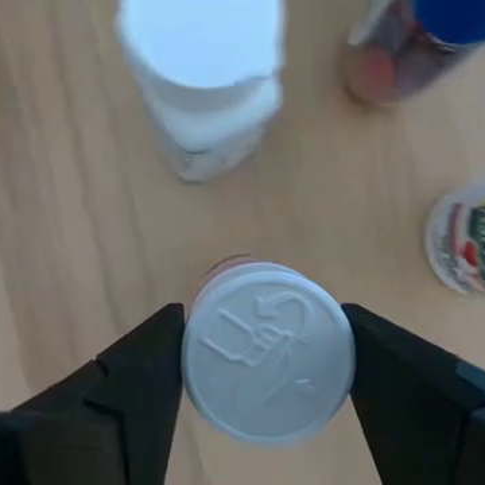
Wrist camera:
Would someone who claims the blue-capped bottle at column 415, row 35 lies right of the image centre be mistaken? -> No
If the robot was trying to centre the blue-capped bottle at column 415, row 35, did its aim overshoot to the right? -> No
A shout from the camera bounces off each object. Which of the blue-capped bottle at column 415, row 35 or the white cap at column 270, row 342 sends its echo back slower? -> The blue-capped bottle
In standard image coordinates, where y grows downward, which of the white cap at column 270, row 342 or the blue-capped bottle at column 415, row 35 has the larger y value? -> The white cap
